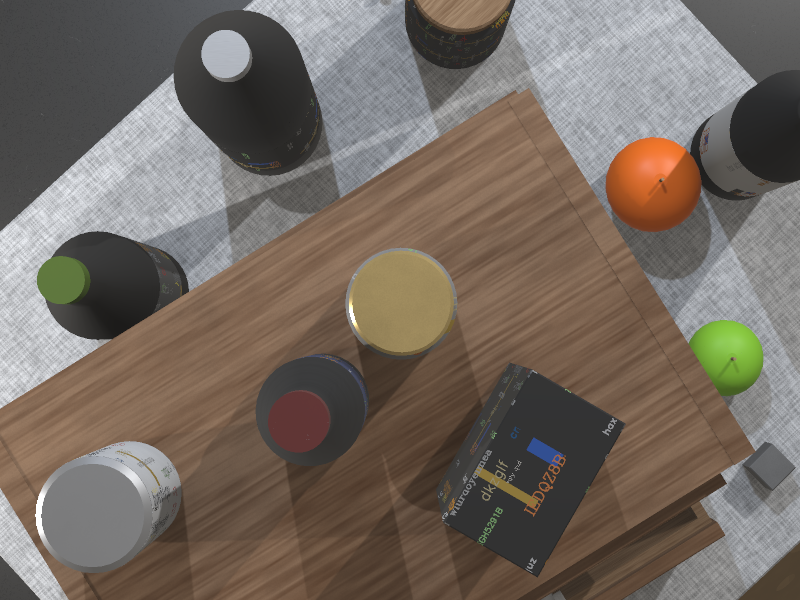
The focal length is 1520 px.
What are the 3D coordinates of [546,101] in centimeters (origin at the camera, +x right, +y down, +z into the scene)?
(12.1, -16.4, 125.0)

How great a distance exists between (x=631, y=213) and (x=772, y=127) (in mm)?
183

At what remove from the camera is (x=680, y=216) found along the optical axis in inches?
47.01

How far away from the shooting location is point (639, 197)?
1.18 meters

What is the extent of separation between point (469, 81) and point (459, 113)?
0.03m

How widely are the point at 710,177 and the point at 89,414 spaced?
530 mm

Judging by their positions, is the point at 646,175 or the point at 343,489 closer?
the point at 343,489

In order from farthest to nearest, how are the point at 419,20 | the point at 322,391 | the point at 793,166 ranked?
the point at 419,20
the point at 793,166
the point at 322,391

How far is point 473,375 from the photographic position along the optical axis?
38.43 inches

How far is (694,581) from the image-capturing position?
124.2cm

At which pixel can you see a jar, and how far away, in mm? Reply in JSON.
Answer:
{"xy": [401, 303], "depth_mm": 882}

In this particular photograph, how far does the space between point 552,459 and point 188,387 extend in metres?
0.28

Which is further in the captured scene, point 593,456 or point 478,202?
point 478,202

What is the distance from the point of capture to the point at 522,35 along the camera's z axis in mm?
1251

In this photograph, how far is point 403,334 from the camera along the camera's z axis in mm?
882

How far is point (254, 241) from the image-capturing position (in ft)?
4.09

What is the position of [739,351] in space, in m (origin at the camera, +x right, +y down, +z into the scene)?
(0.266, 0.040, 1.190)

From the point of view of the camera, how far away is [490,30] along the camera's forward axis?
1.12 meters
